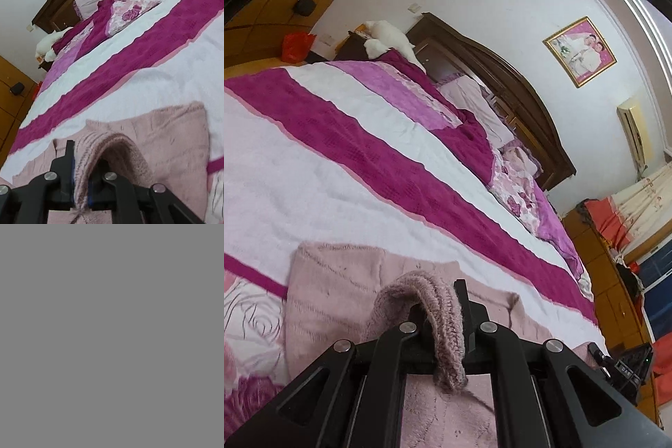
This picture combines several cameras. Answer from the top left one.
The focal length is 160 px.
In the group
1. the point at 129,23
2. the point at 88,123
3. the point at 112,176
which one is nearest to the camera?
the point at 112,176

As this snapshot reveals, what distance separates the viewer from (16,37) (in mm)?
1746

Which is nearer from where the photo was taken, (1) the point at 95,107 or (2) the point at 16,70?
(1) the point at 95,107

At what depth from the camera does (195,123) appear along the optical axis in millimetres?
160

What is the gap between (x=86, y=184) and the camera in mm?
82

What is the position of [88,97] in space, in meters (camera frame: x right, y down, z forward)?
(-0.061, -0.037, 0.404)

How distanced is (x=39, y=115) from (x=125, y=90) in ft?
1.703

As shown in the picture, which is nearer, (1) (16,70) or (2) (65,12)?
(2) (65,12)

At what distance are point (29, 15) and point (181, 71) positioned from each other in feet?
6.814

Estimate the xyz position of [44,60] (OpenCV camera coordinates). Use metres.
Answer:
(-0.774, -0.611, 1.652)

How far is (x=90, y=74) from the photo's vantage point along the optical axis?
516mm

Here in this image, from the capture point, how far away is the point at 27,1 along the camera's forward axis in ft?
4.468

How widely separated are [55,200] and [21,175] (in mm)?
437

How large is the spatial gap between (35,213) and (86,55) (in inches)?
26.77

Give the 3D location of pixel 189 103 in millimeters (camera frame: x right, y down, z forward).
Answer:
(99, -9, 181)

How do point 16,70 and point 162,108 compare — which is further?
point 16,70

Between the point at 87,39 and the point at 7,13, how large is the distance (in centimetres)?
169.4

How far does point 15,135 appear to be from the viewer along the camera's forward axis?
1766 millimetres

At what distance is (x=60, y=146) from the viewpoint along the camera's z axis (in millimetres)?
357

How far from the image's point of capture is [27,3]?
1383 millimetres

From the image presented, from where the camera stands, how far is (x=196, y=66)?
0.205m

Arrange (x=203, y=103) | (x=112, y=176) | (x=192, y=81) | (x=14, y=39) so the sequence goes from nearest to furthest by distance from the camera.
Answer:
(x=112, y=176) → (x=203, y=103) → (x=192, y=81) → (x=14, y=39)

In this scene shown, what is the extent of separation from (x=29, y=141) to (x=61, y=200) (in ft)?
1.841
